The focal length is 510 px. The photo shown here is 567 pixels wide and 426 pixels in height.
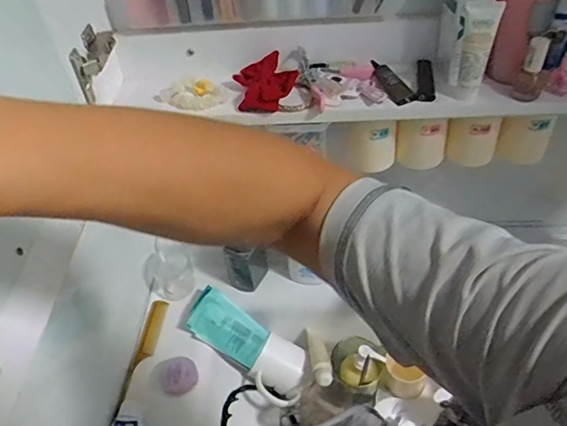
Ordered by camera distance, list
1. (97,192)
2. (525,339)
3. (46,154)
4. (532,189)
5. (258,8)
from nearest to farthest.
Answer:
(46,154)
(97,192)
(525,339)
(258,8)
(532,189)

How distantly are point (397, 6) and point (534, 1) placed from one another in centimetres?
15.7

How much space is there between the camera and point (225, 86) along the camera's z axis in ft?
2.096

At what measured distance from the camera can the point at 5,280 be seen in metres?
0.376

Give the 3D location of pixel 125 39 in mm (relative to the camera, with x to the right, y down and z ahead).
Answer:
(-200, -219, 644)

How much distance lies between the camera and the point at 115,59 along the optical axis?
66.1cm

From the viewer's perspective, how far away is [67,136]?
202 millimetres

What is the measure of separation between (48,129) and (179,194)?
6.2cm

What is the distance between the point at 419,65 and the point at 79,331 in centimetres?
56.0

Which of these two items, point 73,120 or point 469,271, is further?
point 469,271

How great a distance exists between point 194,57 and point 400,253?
1.573ft

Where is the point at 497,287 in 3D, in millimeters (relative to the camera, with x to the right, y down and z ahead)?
(102, 36, 243)

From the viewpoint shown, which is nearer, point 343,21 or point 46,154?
point 46,154

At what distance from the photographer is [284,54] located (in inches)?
25.42

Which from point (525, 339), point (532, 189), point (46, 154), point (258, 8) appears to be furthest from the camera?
point (532, 189)

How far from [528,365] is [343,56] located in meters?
0.490

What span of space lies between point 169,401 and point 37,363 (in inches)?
7.83

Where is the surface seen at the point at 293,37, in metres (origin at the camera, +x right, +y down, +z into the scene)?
(0.012, -0.217, 0.630)

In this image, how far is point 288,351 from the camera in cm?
84.5

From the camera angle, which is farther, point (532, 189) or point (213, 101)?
point (532, 189)

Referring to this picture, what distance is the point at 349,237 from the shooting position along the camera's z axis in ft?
0.894

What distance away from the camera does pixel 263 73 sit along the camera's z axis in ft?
2.014

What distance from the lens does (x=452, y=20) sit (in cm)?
57.4
